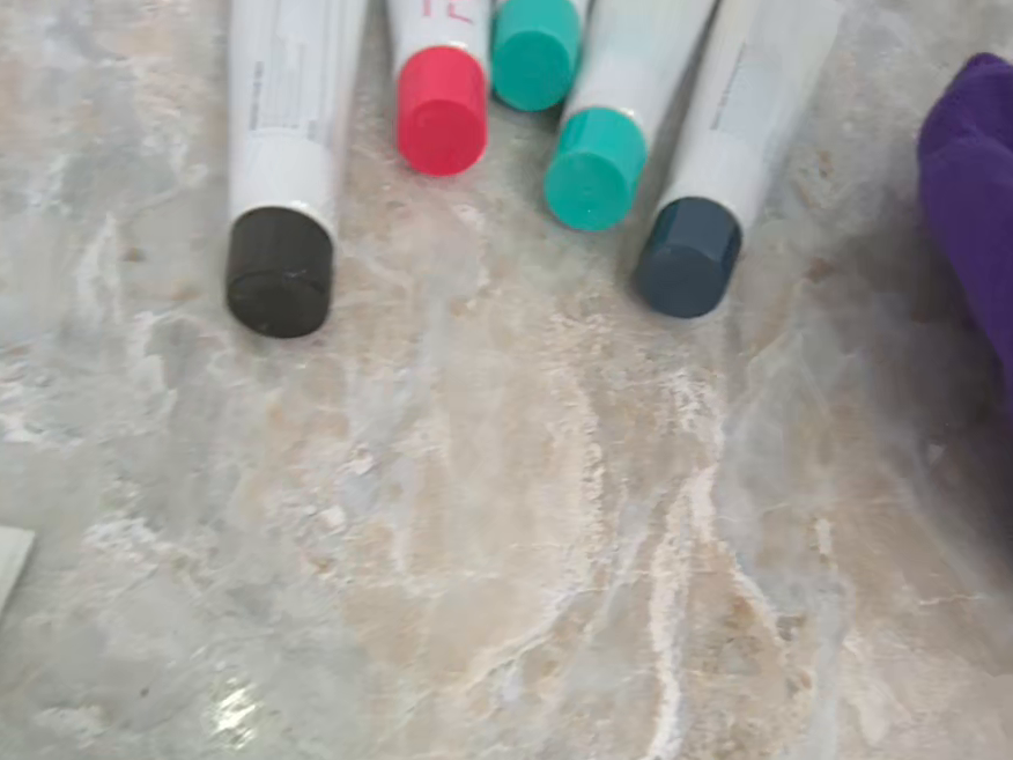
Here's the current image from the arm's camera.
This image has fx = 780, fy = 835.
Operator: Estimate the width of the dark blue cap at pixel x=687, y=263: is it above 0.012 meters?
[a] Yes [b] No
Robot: a
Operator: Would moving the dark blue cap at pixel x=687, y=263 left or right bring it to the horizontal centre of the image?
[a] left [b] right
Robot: a
